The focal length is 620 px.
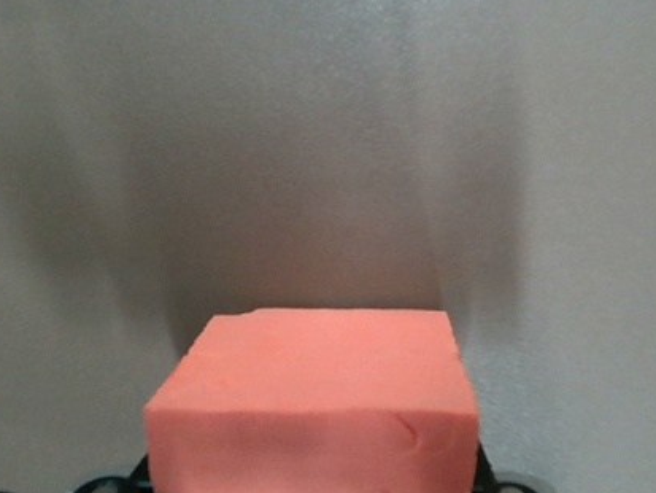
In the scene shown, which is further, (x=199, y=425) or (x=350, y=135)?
(x=350, y=135)

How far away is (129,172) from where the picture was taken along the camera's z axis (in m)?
0.17

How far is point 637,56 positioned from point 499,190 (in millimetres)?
49

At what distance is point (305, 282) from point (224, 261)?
0.076ft

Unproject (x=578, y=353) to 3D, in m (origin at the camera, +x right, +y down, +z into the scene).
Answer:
(0.071, 0.030, 0.171)

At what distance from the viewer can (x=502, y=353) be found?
17.3 centimetres

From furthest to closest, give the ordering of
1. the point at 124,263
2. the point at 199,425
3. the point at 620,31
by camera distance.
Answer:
1. the point at 124,263
2. the point at 620,31
3. the point at 199,425

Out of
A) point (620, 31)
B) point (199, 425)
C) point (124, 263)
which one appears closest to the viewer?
point (199, 425)

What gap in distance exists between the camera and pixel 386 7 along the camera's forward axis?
155 millimetres

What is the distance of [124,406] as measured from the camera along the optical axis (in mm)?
185

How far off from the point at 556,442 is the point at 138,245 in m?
0.13

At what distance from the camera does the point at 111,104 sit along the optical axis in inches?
6.54

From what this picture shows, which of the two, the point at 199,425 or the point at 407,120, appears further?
the point at 407,120

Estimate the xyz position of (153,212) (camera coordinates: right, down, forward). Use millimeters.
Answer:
(-48, -10, 172)

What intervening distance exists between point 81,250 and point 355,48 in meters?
0.09

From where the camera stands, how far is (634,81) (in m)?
0.15

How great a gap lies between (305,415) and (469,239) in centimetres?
7.5

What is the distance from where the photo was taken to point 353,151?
164 millimetres

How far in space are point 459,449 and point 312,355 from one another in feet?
0.13

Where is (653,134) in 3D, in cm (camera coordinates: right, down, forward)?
(8.6, -3.0, 15.7)

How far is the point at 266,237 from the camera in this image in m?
0.17

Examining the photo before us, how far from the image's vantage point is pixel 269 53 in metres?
0.16
